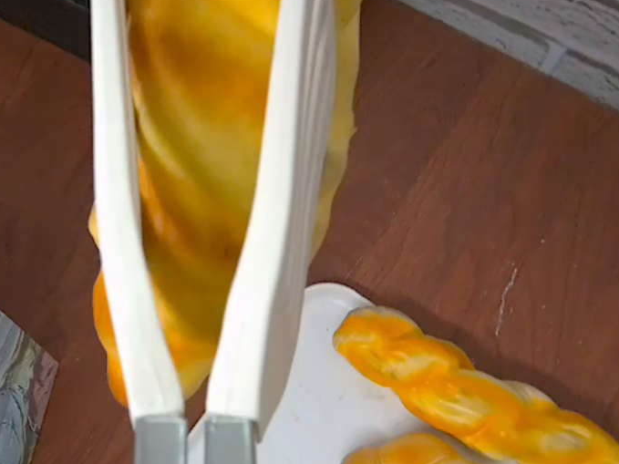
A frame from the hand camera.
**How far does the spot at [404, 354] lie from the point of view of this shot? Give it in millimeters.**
397

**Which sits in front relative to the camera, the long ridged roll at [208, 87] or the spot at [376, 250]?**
long ridged roll at [208, 87]

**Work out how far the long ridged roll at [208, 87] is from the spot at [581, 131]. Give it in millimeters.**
463

